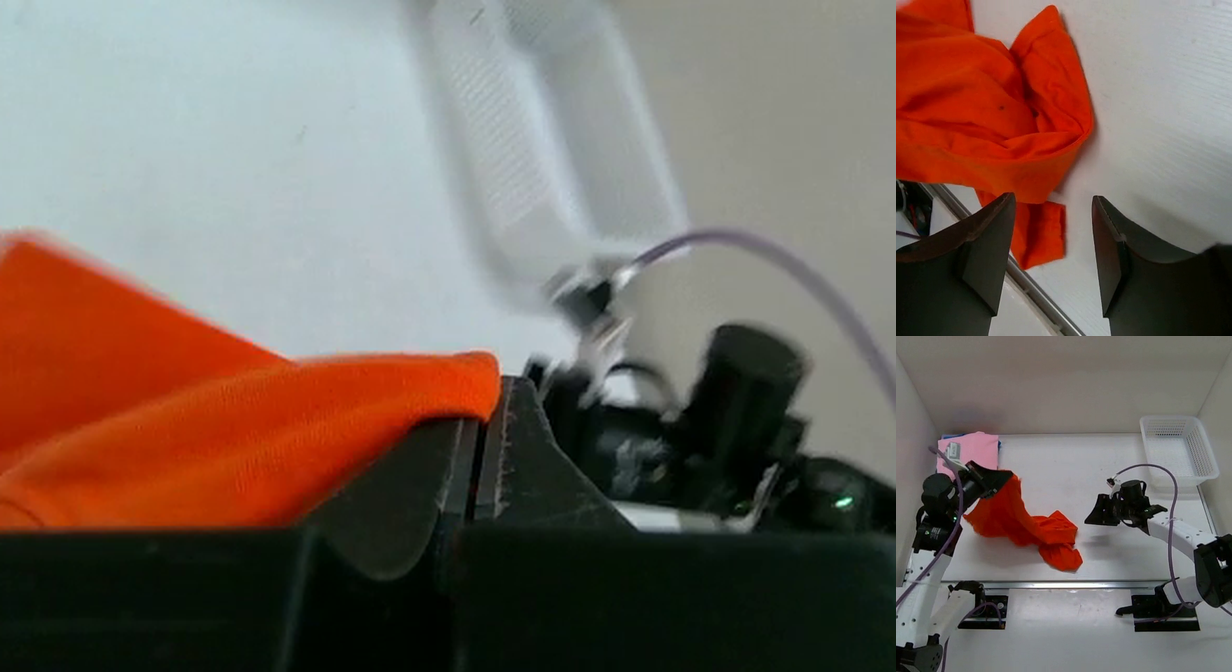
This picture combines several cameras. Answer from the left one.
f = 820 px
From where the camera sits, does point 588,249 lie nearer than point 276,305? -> no
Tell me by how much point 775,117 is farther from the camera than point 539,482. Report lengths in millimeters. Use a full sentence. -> The distance from the camera to point 775,117 exceeds that to point 539,482 by 734 millimetres.
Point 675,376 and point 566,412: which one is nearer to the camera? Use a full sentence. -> From the camera's viewpoint, the closer of point 675,376 and point 566,412 is point 566,412.
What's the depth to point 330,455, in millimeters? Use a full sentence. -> Looking through the camera, point 330,455 is about 122 millimetres away.
